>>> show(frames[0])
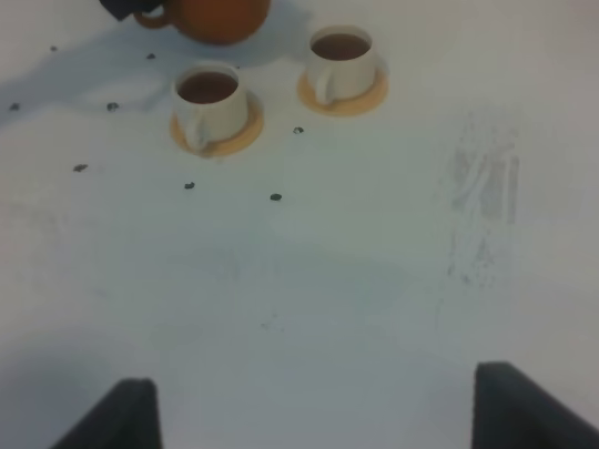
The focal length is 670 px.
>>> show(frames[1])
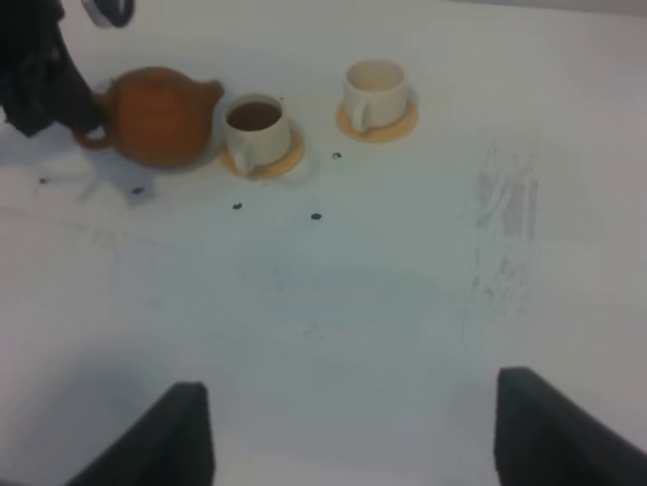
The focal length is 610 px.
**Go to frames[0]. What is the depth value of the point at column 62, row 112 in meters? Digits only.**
0.563

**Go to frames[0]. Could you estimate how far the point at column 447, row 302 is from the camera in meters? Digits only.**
0.414

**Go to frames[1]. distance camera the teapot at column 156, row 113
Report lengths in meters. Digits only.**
0.475

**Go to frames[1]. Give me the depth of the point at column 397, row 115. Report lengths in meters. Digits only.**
0.539

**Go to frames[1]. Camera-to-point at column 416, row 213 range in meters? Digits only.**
0.477

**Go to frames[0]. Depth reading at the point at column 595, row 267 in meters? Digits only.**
0.425

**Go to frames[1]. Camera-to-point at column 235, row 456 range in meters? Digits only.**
0.361

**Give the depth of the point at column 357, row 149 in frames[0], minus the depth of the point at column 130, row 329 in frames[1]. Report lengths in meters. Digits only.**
0.086

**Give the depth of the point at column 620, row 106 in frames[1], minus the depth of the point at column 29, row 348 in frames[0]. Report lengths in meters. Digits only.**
0.132

